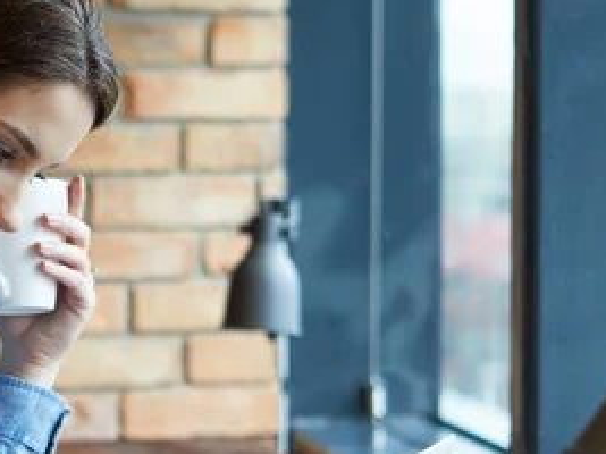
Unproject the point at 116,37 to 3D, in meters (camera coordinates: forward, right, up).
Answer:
(2.91, -0.32, 0.32)

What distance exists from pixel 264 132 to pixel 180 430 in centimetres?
54

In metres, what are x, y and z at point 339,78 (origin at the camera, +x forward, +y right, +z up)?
(3.11, 0.06, 0.27)

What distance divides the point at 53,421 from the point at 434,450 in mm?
438

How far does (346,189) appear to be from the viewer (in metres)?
3.13

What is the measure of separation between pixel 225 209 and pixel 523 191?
0.95 m

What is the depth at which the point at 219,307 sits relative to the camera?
299 cm

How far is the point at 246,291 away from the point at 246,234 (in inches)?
10.2

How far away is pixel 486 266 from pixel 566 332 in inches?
30.5

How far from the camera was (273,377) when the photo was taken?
9.97 feet

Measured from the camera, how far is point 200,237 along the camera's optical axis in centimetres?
298

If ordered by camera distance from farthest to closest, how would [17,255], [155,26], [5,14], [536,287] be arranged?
1. [155,26]
2. [536,287]
3. [17,255]
4. [5,14]

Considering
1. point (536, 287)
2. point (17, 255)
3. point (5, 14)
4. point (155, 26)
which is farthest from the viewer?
point (155, 26)

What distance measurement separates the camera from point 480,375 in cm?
292

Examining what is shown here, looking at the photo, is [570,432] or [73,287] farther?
[570,432]

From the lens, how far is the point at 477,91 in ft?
9.54

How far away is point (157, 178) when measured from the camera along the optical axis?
2.94 meters

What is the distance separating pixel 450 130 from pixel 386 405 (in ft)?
1.71

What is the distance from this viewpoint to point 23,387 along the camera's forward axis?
1721mm

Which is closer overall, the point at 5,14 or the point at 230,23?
the point at 5,14

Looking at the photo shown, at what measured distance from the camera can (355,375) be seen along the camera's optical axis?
3160mm

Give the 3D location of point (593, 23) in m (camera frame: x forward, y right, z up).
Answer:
(2.11, 0.35, 0.25)

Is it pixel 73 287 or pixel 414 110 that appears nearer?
pixel 73 287
